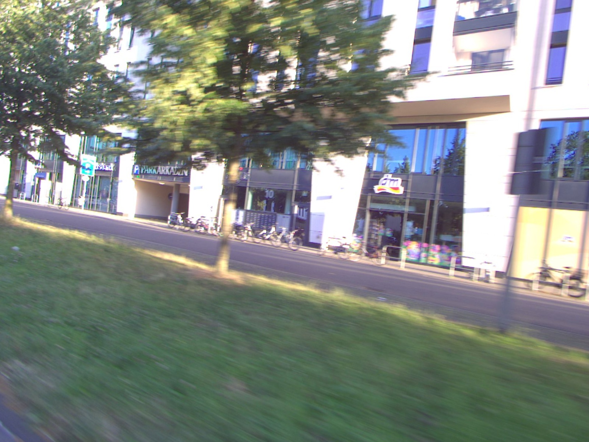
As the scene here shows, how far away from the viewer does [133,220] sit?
27399mm

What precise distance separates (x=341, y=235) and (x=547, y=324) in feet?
42.4

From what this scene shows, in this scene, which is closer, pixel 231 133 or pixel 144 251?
pixel 231 133

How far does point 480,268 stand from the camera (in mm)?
16424

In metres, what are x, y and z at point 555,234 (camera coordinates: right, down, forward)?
(11.08, 0.55, 15.20)

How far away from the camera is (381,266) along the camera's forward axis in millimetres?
15279

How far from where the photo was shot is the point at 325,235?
2026cm

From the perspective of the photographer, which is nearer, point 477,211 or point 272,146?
point 272,146

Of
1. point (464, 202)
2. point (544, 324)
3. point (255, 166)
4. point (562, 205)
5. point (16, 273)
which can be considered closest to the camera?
point (16, 273)

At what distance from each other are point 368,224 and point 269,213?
6615 mm

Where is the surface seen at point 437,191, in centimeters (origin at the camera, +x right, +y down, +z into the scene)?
(707, -141, 1787)

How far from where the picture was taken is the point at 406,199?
19.4 metres

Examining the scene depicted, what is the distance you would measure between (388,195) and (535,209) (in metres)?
6.64

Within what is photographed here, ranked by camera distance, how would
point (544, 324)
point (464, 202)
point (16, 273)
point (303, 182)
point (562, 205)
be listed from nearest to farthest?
point (16, 273), point (544, 324), point (562, 205), point (464, 202), point (303, 182)

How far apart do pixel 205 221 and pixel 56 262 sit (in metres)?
18.4

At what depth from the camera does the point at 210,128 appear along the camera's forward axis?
20.9ft

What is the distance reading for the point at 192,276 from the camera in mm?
7149

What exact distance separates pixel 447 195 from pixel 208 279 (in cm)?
1411

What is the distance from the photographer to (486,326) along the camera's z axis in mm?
6096

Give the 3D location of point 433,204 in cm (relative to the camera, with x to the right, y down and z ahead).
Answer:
(688, -79, 1791)

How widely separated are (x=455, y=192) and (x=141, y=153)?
1492cm

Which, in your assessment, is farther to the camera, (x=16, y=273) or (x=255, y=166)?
(x=255, y=166)

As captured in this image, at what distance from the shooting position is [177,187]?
30472 millimetres
